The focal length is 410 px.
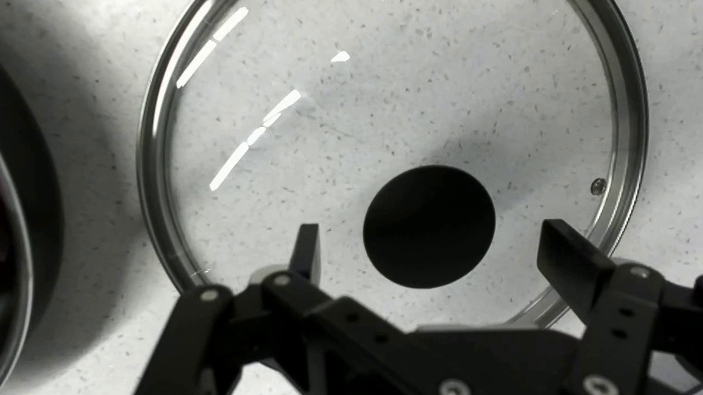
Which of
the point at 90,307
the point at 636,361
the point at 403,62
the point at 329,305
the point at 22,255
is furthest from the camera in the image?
the point at 90,307

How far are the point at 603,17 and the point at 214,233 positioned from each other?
0.244 metres

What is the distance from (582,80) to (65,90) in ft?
0.902

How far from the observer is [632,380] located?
7.1cm

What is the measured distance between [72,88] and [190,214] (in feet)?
0.281

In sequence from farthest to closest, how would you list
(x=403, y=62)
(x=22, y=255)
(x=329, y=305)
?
(x=403, y=62) → (x=22, y=255) → (x=329, y=305)

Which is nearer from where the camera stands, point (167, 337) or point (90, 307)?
point (167, 337)

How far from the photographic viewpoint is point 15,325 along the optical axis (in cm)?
18.3

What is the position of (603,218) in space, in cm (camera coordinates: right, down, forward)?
(15.9, 1.3, 26.0)

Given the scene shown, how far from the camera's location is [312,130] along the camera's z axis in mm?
226

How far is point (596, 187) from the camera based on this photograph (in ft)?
0.831

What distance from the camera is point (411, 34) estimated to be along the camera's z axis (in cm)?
21.3

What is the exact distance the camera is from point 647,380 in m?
0.080

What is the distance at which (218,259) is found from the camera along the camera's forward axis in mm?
247

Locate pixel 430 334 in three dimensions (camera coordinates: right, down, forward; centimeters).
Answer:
(1.9, 3.2, 9.7)

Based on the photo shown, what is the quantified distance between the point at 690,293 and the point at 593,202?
15.6cm

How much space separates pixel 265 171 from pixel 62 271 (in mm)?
135

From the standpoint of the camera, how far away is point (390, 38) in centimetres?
21.3

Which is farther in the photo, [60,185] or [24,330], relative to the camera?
[60,185]

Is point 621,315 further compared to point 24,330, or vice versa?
point 24,330

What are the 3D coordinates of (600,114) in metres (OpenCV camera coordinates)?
(0.144, -0.048, 0.238)

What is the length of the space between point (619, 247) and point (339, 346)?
25.6 centimetres

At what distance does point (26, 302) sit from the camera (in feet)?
0.588
